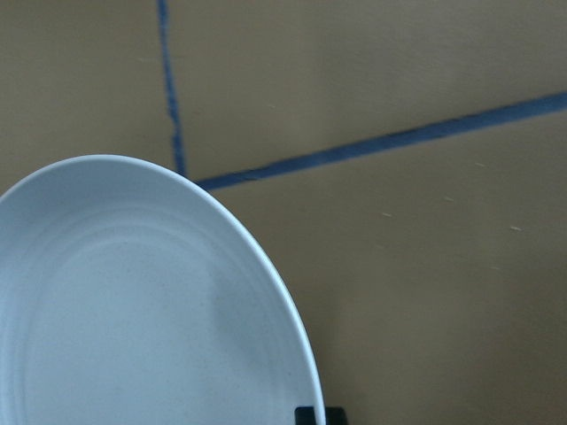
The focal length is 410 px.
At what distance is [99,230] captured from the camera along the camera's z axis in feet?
0.646

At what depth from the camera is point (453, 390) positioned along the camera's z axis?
239mm

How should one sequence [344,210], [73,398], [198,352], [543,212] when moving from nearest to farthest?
[198,352], [73,398], [543,212], [344,210]

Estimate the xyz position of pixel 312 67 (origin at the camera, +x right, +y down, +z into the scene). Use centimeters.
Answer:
(1.9, -10.0, 28.7)

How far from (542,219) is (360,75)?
0.141m

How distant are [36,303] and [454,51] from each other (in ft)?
0.913

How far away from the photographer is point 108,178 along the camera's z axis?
0.185 meters

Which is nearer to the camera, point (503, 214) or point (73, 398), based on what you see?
point (73, 398)

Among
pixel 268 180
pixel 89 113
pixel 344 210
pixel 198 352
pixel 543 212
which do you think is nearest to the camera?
pixel 198 352

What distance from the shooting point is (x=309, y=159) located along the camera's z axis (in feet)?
0.930

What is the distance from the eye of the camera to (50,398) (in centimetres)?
21.0

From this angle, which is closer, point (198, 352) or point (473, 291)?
point (198, 352)

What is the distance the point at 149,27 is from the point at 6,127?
0.183 meters

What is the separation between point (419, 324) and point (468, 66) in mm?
160

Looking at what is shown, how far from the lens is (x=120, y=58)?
350 mm

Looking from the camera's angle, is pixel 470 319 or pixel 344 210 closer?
pixel 470 319

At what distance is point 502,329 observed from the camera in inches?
9.18

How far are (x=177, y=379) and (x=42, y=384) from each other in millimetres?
82

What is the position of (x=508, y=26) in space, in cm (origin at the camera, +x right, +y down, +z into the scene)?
(13.3, -11.0, 24.3)

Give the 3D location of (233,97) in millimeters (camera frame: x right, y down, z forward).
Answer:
(-38, -85, 308)

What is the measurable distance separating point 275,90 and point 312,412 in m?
0.217

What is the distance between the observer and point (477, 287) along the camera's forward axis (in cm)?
24.0

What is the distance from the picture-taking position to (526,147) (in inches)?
9.29
